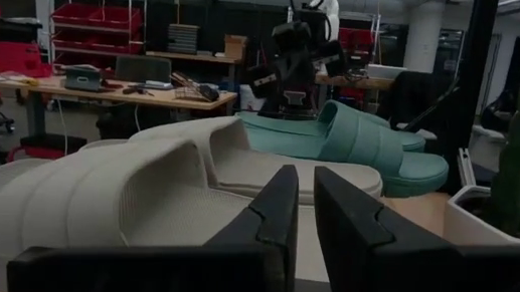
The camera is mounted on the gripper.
After a 160 mm push forward along its pointing axis, is the end effector still shy of the teal slide @ [349, 138]?
Answer: Yes.
Before grasping the teal slide @ [349, 138], should you move the gripper right?
Answer: Yes.
